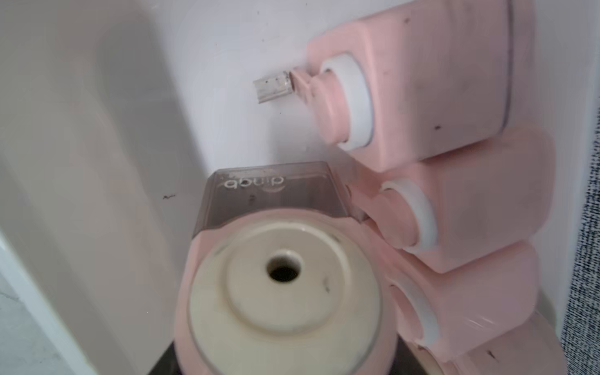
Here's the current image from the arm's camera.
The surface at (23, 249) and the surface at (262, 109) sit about 11.7 cm from each other.
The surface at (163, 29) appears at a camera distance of 12.9 cm.
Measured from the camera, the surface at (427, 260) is 13.8 cm away.
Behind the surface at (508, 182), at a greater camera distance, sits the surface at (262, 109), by 3.3 cm.
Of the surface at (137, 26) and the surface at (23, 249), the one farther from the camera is the surface at (137, 26).
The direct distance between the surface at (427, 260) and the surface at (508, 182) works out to 4.7 cm.
